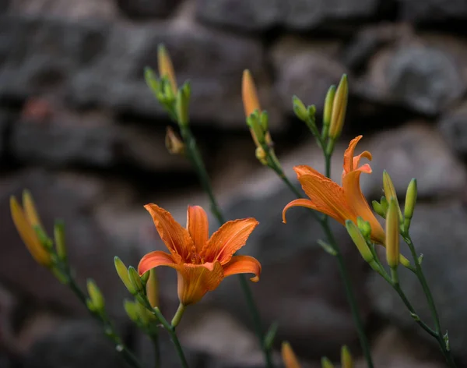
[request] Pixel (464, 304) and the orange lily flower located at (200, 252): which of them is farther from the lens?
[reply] pixel (464, 304)
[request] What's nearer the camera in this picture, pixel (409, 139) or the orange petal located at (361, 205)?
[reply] orange petal located at (361, 205)
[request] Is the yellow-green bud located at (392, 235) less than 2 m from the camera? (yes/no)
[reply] Yes.
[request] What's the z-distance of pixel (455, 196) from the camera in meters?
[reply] 1.076
